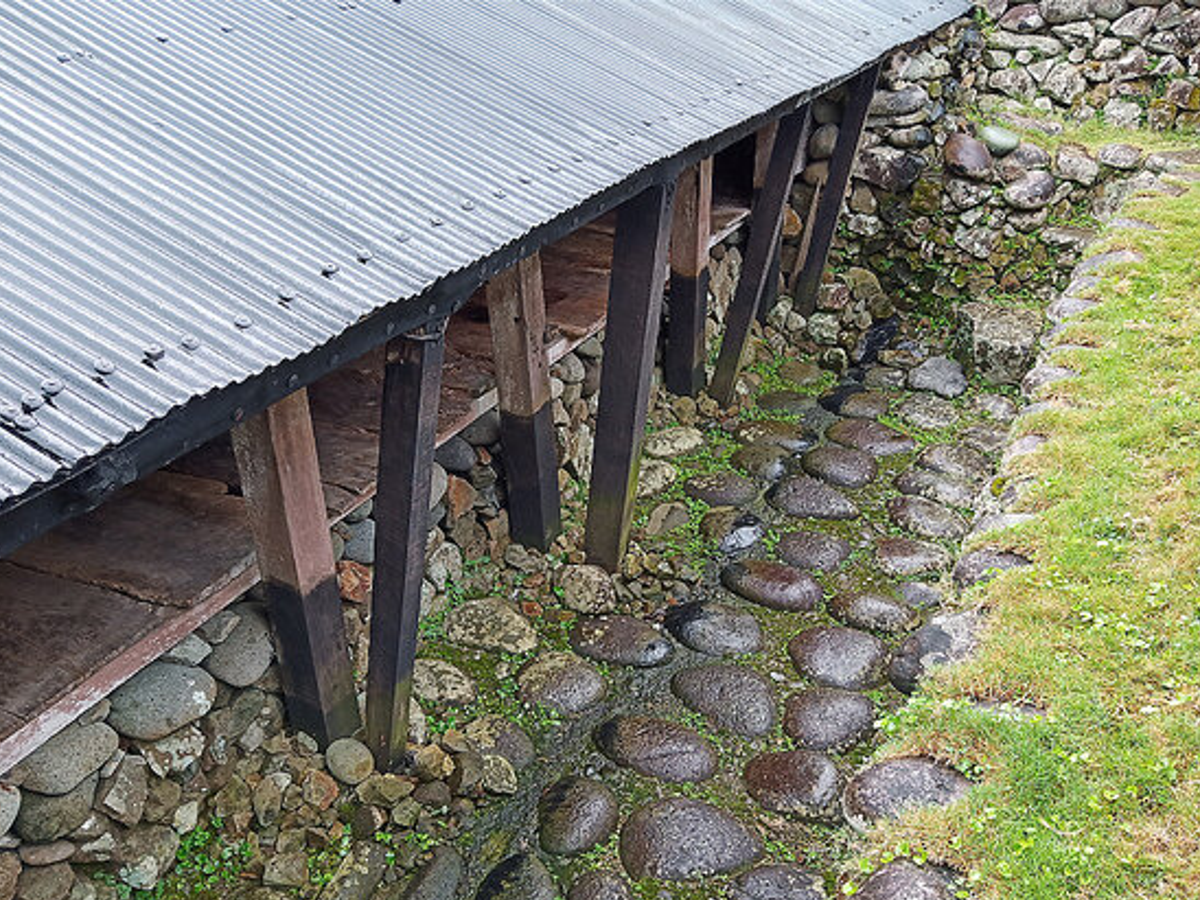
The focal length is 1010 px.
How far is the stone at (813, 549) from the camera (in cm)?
405.4
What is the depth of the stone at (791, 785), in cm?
300.7
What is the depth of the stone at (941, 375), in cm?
427.9
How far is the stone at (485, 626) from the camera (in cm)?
277.6
